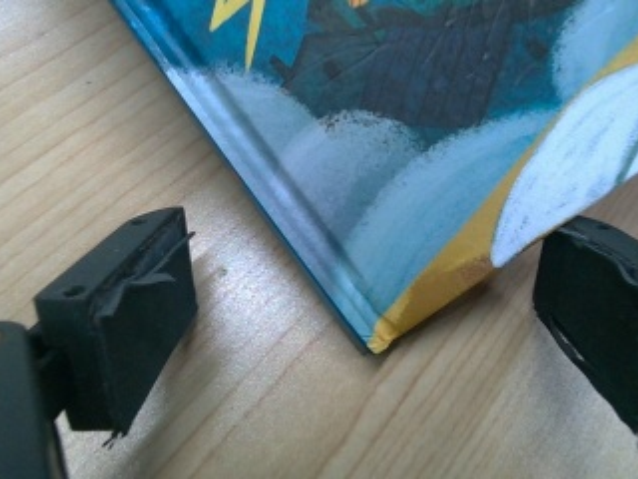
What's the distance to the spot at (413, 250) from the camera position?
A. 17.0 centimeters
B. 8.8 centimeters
B
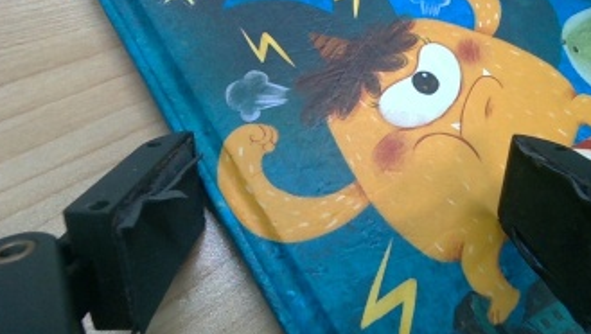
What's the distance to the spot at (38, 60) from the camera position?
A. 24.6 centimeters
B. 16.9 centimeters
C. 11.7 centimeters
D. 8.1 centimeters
C
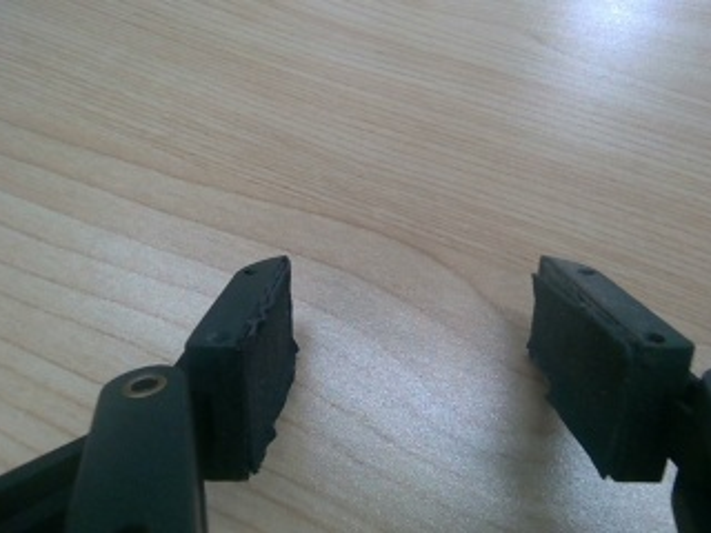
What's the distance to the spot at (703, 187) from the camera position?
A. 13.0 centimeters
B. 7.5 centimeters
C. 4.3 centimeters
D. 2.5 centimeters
A
